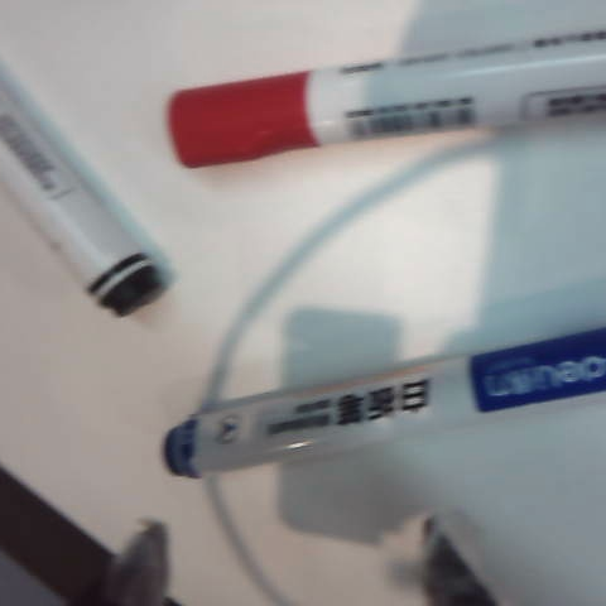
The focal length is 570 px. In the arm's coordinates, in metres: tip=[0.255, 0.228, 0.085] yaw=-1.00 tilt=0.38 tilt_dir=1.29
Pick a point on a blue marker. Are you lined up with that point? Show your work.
Blue marker: pixel (445, 404)
Spot straight below the gripper: (353, 429)
Error right in the image ≈ 0.020 m
Error up in the image ≈ 0.009 m
Image right, in the arm's axes = (cos(yaw), sin(yaw)) = (cos(-1.00), sin(-1.00)) = (0.540, -0.841)
Image up, in the arm's axes = (-sin(yaw), cos(yaw)) = (0.841, 0.540)
Move = error right × image right + error up × image up = 0.020 × (0.540, -0.841) + 0.009 × (0.841, 0.540) = (0.018, -0.012) m
Target = tip + move = (0.255, 0.228) + (0.018, -0.012) = (0.273, 0.216) m
Length of the move = √(0.018² + (-0.012)²) = 0.022 m
Lined up (within 0.02 m)? 0.022 ≥ 0.02, so no
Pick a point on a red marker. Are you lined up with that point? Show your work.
Red marker: pixel (445, 106)
Spot straight below the gripper: (353, 429)
Error right in the image ≈ 0.016 m
Error up in the image ≈ 0.068 m
Image right, in the arm's axes = (cos(yaw), sin(yaw)) = (cos(-1.00), sin(-1.00)) = (0.540, -0.841)
Image up, in the arm's axes = (-sin(yaw), cos(yaw)) = (0.841, 0.540)
Move = error right × image right + error up × image up = 0.016 × (0.540, -0.841) + 0.068 × (0.841, 0.540) = (0.066, 0.023) m
Target = tip + move = (0.255, 0.228) + (0.066, 0.023) = (0.321, 0.251) m
Length of the move = √(0.066² + 0.023²) = 0.070 m
Lined up (within 0.02 m)? 0.070 ≥ 0.02, so no
